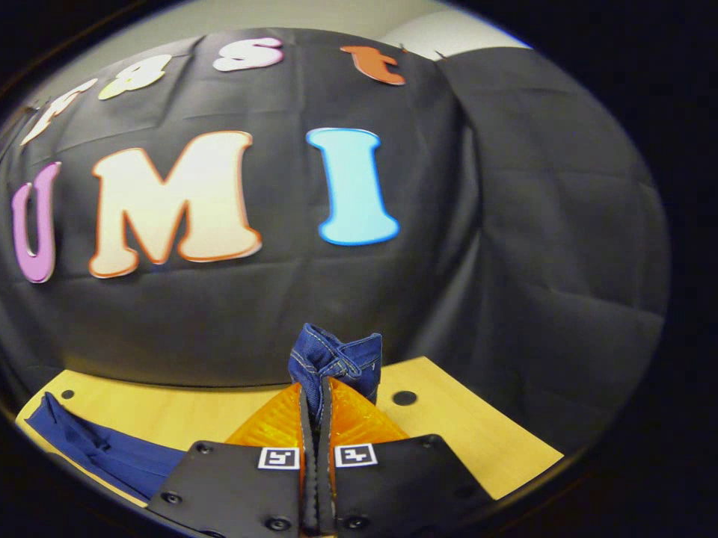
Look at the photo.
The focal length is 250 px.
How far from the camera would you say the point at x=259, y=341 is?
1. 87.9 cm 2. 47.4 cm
2
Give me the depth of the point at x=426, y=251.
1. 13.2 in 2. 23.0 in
2
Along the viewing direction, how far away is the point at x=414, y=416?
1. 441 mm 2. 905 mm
1
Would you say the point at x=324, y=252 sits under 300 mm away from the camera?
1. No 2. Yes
1
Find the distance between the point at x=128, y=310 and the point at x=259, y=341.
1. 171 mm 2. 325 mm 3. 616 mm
2
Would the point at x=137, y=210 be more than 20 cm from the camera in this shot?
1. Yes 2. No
1
